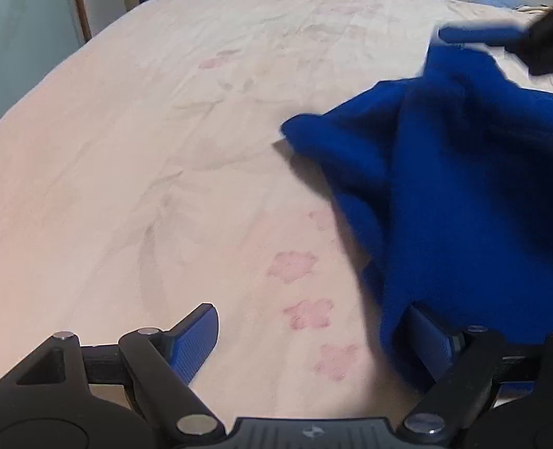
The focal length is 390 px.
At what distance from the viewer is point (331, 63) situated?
0.33 meters

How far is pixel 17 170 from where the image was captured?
0.25 m

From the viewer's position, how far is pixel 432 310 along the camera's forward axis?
0.435 feet

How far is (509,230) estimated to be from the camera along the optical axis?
16.7 cm

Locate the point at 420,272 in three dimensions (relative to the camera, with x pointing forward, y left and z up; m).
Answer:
(0.148, -0.058, -0.020)

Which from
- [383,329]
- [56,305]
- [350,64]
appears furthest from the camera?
[350,64]

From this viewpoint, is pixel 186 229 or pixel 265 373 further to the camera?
pixel 186 229

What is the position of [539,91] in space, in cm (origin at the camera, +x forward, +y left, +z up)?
(29.8, -25.4, 13.1)

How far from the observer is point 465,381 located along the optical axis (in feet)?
0.23

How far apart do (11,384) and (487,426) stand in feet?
0.32

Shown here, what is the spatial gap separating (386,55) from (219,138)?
0.664 ft

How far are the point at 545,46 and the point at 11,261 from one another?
324 mm

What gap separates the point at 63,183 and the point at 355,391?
0.719ft

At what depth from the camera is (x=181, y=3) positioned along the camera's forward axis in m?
0.53

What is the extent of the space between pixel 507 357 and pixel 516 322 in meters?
0.07

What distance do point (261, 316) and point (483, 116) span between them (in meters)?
0.19

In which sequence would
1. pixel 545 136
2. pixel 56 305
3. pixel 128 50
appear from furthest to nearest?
pixel 128 50, pixel 545 136, pixel 56 305

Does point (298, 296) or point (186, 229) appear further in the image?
point (186, 229)

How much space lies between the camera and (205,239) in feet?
0.64

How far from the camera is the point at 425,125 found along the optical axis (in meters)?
0.20

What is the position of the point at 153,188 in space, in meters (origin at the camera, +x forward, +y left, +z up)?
(0.224, 0.074, 0.021)

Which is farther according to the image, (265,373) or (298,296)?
(298,296)

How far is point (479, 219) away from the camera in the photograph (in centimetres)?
17.0
